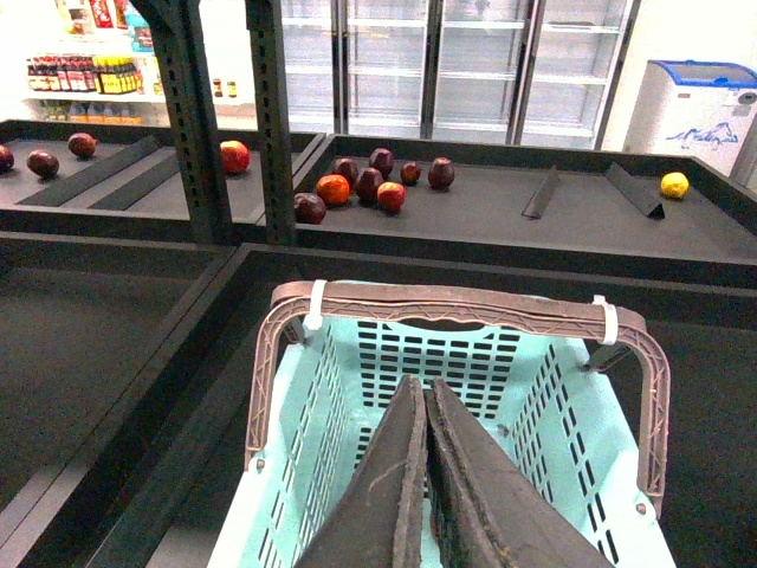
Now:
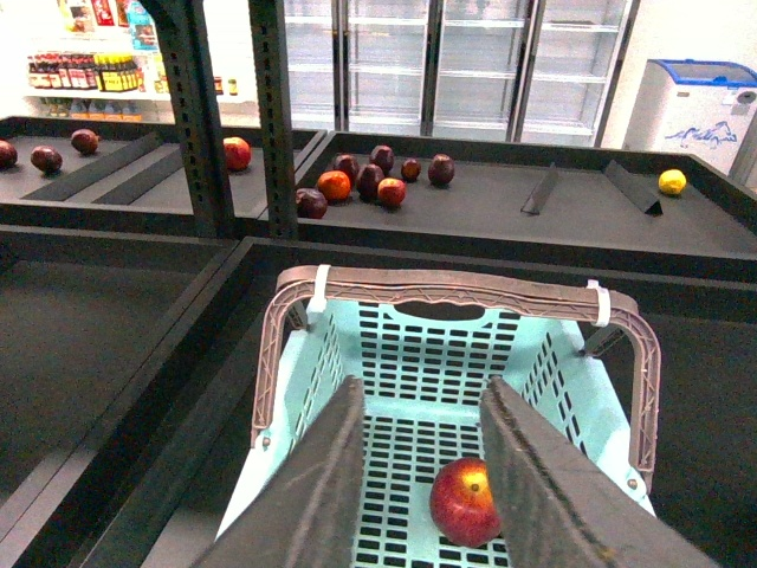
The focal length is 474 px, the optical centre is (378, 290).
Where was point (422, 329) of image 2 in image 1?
[422, 340]
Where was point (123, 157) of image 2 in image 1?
[120, 161]
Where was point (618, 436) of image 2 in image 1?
[625, 456]
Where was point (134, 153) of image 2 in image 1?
[131, 156]
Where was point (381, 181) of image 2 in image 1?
[380, 185]
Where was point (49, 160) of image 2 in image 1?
[45, 164]
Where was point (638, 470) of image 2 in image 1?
[647, 494]
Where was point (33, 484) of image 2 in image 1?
[22, 503]
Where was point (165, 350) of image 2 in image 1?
[159, 361]
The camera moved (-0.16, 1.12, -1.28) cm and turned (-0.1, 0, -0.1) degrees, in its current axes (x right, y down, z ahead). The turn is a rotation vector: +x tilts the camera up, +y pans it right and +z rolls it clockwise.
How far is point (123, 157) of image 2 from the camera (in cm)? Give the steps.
Match in image 1: (120, 161)
Lens distortion: small
Without the rotation = (120, 161) rotated by (0.1, 0, 0.1) degrees = (120, 160)
Disparity in x = 120 - 123 = -3 px, too small to triangulate
Estimated depth ≈ 149.8 cm
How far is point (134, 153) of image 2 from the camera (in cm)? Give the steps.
Match in image 1: (131, 156)
Lens distortion: small
Without the rotation = (131, 156) rotated by (0.1, 0, 0.1) degrees = (131, 155)
Disparity in x = 131 - 134 = -3 px, too small to triangulate
Estimated depth ≈ 154.9 cm
